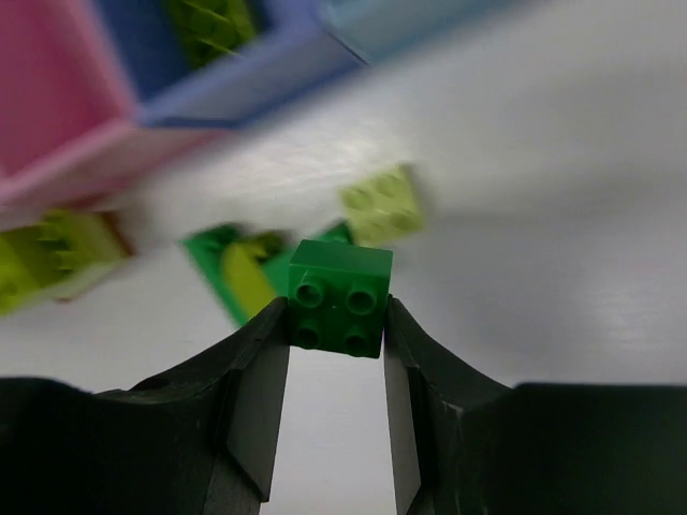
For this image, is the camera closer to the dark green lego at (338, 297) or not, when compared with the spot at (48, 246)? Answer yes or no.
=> yes
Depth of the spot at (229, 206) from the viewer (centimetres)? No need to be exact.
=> 23 cm
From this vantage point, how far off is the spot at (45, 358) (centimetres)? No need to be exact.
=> 28 cm
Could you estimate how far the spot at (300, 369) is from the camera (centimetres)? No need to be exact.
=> 24 cm
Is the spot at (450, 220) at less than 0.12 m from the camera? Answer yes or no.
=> no
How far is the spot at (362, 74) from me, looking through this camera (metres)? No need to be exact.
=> 0.19 m
